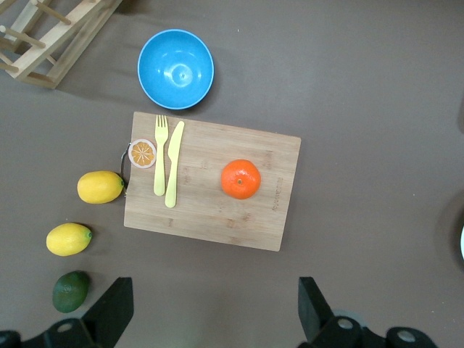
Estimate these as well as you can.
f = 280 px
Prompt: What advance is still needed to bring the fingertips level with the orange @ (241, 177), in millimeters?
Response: 339 millimeters

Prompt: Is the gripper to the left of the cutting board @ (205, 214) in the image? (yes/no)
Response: No

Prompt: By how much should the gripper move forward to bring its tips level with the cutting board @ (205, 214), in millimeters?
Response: 407 millimeters

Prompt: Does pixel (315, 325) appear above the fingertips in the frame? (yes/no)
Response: No

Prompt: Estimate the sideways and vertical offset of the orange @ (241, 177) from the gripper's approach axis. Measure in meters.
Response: 0.022 meters right / 0.031 meters up

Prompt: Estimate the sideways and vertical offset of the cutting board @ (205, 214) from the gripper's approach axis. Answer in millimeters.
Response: 49 millimeters left / 49 millimeters down

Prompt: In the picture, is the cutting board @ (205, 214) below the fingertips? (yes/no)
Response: No

